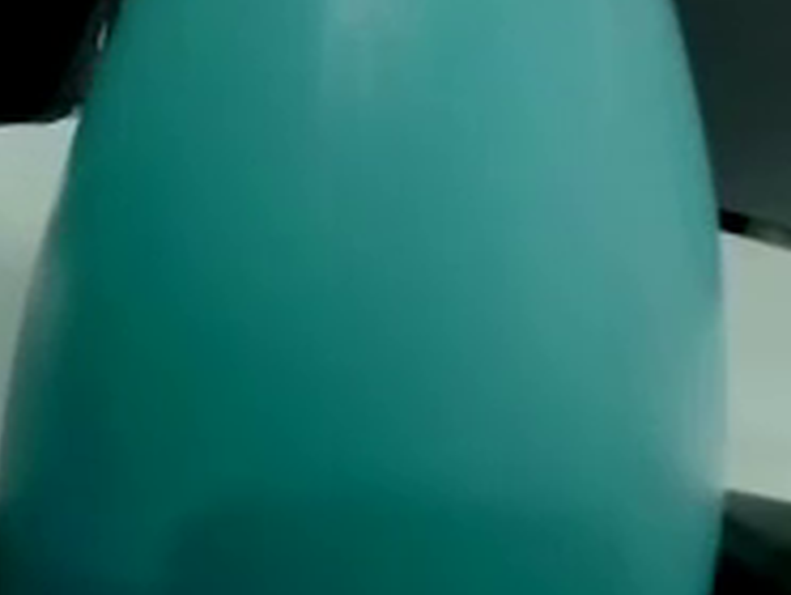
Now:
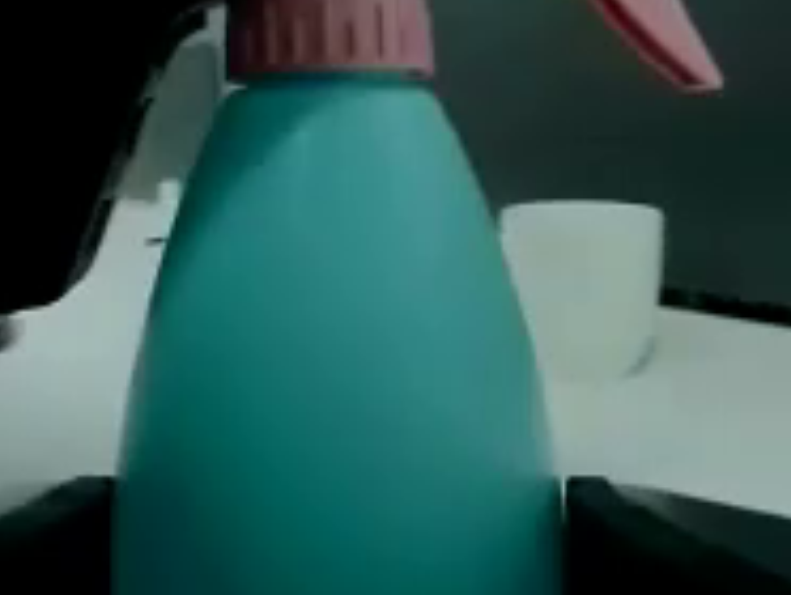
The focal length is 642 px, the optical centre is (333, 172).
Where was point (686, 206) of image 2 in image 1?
hidden
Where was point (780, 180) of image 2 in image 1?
hidden
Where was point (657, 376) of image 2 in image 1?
hidden
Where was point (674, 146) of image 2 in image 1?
hidden
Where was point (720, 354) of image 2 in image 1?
hidden
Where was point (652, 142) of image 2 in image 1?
hidden
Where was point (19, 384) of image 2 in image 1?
out of view
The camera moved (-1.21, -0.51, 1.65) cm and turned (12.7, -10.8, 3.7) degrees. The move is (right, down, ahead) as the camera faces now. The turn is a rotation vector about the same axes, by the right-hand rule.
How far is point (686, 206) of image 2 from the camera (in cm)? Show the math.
Match in image 1: hidden, so can't triangulate
Depth: about 36.6 cm
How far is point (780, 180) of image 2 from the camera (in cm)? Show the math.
Match in image 1: hidden, so can't triangulate
Depth: about 32.0 cm
